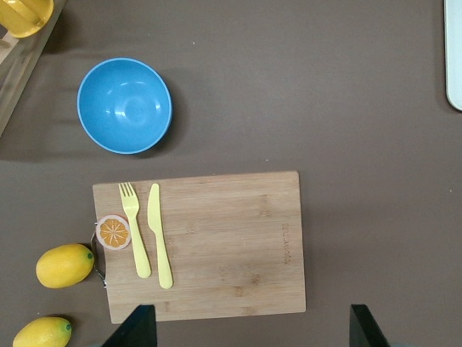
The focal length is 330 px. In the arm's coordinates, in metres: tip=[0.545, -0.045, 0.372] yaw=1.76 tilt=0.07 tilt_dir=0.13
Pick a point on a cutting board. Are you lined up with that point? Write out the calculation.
Cutting board: at (222, 244)
Where the gripper would land: (269, 190)
Error right in the image ≈ -0.077 m
Error up in the image ≈ -0.086 m
Image right, in the arm's axes = (cos(yaw), sin(yaw)) = (cos(1.76), sin(1.76)) = (-0.188, 0.982)
Image up, in the arm's axes = (-sin(yaw), cos(yaw)) = (-0.982, -0.188)
Move = error right × image right + error up × image up = -0.077 × (-0.188, 0.982) + (-0.086) × (-0.982, -0.188) = (0.099, -0.059) m
Target = tip + move = (0.545, -0.045) + (0.099, -0.059) = (0.644, -0.104) m
Length of the move = √(0.099² + (-0.059)²) = 0.115 m
Lined up (within 0.02 m)? 0.115 ≥ 0.02, so no
